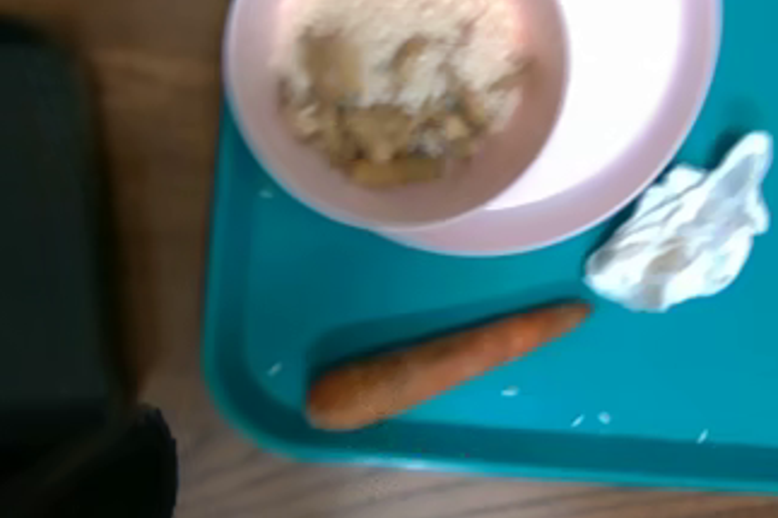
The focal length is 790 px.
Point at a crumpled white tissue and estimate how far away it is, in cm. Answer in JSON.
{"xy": [692, 237], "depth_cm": 32.8}
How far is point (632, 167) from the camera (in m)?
0.33
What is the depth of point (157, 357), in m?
0.33
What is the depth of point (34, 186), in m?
0.31
